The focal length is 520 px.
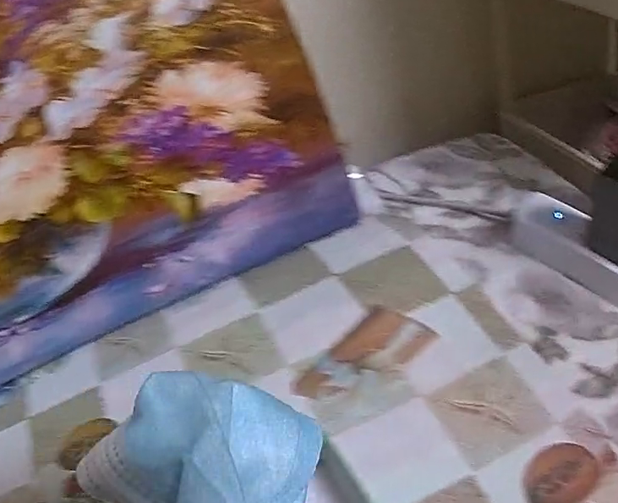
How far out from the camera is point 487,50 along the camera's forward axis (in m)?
0.54

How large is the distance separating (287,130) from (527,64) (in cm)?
35.0

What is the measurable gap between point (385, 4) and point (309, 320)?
1.085 ft

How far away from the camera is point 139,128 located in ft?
1.22

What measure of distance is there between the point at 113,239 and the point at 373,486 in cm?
26.3

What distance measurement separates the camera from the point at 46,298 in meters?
0.38

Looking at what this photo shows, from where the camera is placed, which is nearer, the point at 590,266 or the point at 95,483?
the point at 95,483

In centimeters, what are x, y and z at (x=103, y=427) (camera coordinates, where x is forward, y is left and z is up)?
(32.8, 14.4, -12.1)

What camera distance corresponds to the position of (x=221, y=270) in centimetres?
42.2

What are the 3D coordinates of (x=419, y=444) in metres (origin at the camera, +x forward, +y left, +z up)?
(0.286, -0.068, -0.108)

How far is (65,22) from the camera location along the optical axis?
0.33 metres

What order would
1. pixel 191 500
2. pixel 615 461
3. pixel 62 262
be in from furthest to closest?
pixel 62 262, pixel 615 461, pixel 191 500

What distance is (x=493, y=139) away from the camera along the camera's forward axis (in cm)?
54.1

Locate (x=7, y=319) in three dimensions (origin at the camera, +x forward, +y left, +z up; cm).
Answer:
(36.8, 24.2, -4.6)

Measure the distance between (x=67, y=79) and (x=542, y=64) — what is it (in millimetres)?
536

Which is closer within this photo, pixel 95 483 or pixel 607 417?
pixel 95 483

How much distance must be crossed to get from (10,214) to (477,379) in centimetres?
35.2

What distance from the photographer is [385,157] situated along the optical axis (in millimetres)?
543

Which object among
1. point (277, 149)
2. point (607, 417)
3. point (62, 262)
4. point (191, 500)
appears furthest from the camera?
point (277, 149)

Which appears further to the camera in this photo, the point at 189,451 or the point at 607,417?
the point at 607,417

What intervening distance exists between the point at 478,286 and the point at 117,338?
285 millimetres

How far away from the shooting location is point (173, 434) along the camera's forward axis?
10.8cm

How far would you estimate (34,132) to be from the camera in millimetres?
343
